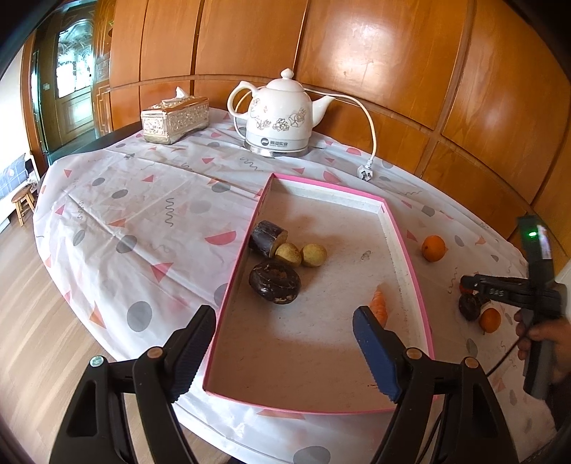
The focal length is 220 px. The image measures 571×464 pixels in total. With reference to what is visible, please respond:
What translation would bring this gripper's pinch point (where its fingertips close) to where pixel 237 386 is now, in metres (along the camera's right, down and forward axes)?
(-0.036, 0.072, 0.013)

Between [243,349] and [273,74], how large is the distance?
63.7 cm

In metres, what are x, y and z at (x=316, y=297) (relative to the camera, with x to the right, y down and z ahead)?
(0.033, 0.048, 0.214)

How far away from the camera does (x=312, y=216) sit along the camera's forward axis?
305 millimetres

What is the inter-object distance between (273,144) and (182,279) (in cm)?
34.4

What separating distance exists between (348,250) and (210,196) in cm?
21.3

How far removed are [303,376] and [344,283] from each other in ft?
0.361

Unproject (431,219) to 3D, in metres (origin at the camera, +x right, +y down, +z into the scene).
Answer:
(0.303, -0.060, 0.374)

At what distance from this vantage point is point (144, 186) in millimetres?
314

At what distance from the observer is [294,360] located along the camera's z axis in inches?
6.55

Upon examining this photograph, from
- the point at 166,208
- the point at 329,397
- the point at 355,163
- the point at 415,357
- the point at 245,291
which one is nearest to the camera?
the point at 415,357

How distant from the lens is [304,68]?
0.422m

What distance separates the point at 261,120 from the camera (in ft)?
1.291

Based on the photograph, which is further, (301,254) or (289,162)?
(289,162)

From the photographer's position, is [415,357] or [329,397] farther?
[329,397]

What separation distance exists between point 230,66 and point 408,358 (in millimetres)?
754

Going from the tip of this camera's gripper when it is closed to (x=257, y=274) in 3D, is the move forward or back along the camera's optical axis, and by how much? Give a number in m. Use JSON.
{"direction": "forward", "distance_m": 0.054}

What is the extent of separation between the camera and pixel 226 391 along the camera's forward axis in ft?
0.458

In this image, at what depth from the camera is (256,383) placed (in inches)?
5.83

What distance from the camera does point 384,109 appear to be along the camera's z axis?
0.415 metres

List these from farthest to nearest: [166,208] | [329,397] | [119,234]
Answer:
[166,208] → [119,234] → [329,397]

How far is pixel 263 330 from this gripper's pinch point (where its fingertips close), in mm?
64

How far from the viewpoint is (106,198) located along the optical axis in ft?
0.908

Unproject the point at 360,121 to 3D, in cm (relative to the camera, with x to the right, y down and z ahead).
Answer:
(19.3, -31.9, 45.9)

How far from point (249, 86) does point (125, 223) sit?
378 mm

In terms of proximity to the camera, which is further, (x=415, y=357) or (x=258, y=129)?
(x=258, y=129)

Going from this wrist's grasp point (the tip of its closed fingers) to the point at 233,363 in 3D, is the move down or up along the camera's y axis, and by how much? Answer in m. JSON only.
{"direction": "down", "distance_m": 0.057}
